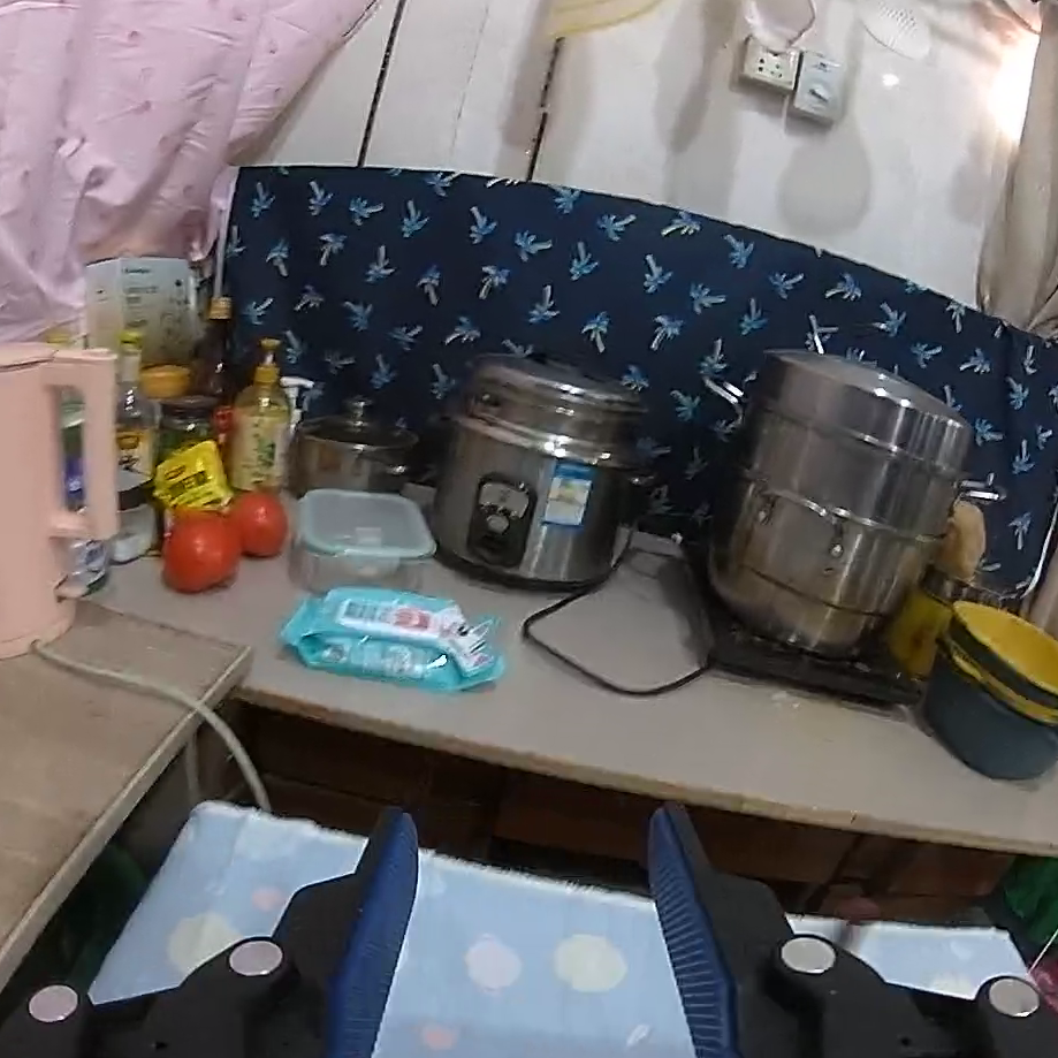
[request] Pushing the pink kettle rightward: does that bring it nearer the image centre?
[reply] yes
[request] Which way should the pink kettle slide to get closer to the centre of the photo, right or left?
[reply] right
